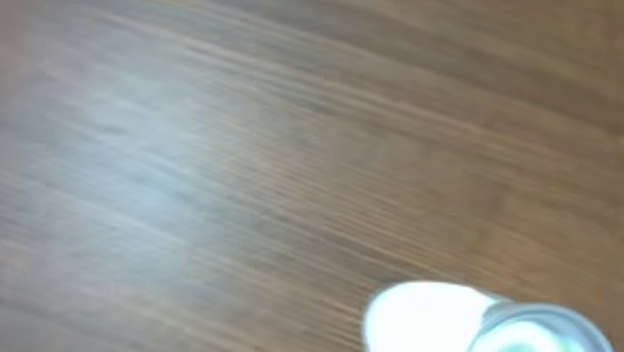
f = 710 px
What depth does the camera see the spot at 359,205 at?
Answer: about 264 millimeters
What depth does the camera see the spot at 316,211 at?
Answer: about 264 millimeters
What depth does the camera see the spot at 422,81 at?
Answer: about 271 millimeters
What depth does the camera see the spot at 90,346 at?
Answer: about 261 millimeters
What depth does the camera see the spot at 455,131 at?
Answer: about 266 millimeters
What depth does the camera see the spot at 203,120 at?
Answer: about 273 millimeters
